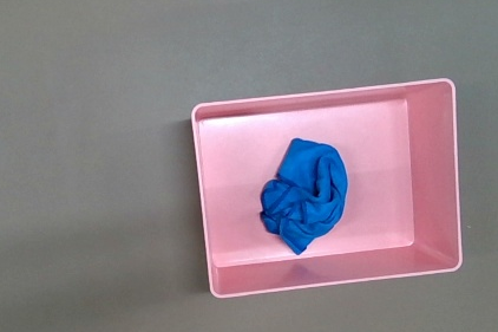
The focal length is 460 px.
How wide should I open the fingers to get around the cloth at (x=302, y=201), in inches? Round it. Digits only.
4
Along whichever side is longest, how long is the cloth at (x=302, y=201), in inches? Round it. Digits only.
6
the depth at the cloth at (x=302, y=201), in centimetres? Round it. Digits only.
62
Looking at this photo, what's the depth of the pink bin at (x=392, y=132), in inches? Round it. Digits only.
26
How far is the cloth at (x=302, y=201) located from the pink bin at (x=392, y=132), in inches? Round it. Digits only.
7
